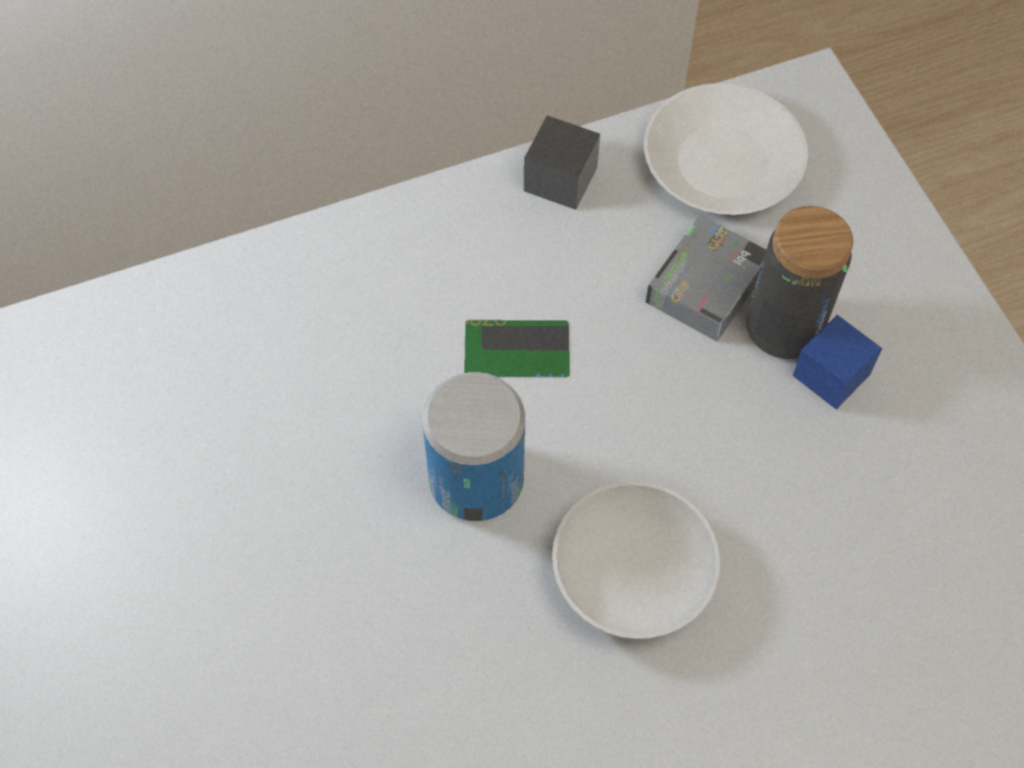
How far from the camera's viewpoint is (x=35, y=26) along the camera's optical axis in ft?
4.259

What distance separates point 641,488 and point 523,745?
209mm

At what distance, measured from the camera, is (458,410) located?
103.3cm

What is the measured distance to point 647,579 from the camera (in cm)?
108.5

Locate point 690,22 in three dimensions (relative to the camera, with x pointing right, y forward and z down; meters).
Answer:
(0.204, 1.653, -0.413)

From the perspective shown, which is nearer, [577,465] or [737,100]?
[577,465]

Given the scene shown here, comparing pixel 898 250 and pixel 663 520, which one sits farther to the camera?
pixel 898 250

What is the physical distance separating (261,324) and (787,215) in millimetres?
434

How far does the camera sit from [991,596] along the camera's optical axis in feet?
3.555

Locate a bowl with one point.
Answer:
[636, 560]

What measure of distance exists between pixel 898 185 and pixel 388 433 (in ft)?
1.636

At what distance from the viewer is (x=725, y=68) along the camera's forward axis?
92.90 inches

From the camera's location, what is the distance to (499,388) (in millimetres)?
1041

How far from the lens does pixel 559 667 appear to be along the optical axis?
3.464ft

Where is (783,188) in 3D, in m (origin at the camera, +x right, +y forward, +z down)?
(0.232, 1.239, -0.167)

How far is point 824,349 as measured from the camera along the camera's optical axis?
1133 mm

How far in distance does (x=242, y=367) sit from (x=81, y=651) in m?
0.257

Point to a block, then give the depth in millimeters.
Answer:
[836,361], 1128 millimeters
